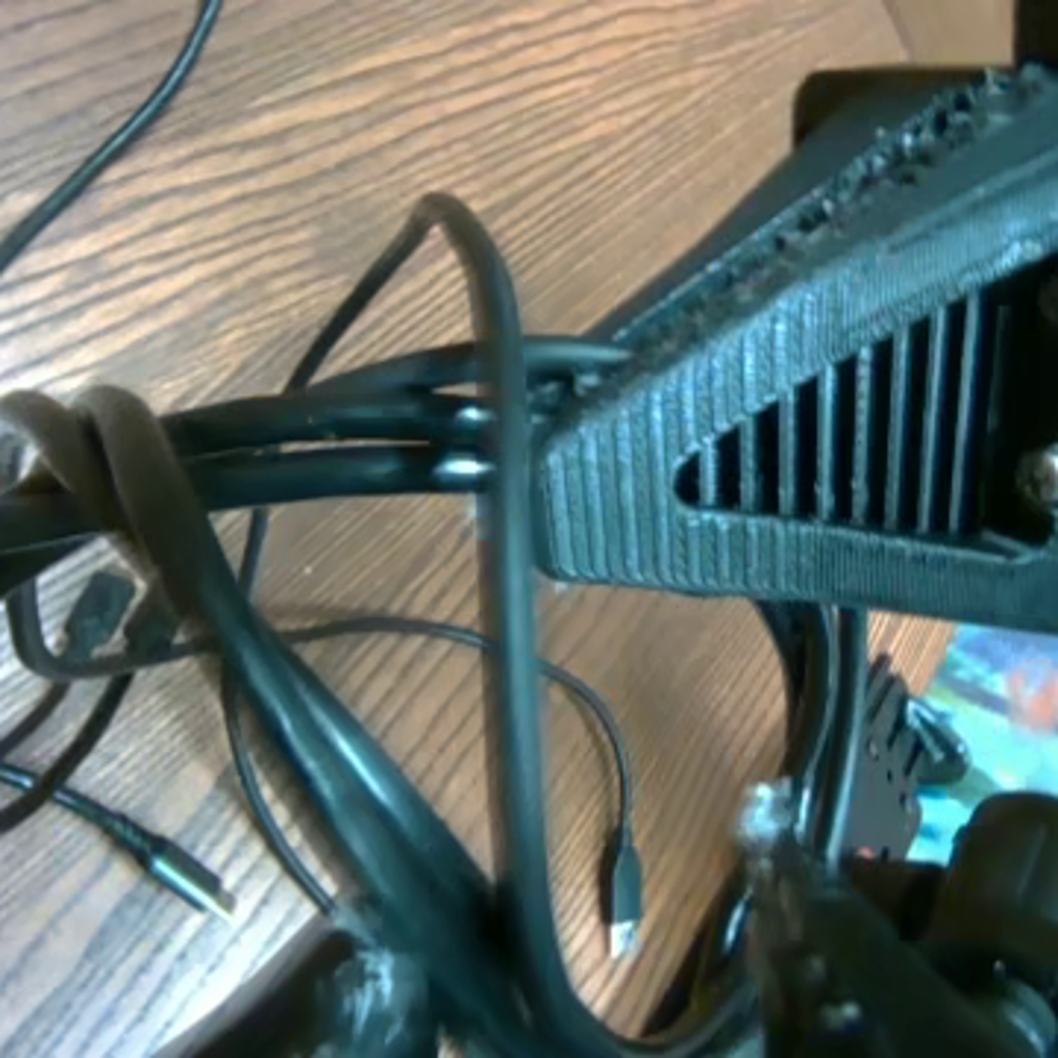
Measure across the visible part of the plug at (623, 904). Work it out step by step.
True size ≈ 4.9 cm
Edges: (623, 830), (623, 956)
Size in the image = 956 − 830 = 126 px
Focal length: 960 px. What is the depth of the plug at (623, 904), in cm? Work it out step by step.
Depth = focal length × true size / size in the image = 960 × 4.9 / 126 = 37.3 cm
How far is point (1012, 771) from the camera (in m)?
1.09
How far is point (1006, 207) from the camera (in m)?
0.10
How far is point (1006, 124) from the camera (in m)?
0.10
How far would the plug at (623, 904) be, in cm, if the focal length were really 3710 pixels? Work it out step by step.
Depth = focal length × true size / size in the image = 3710 × 4.9 / 126 = 144.3 cm
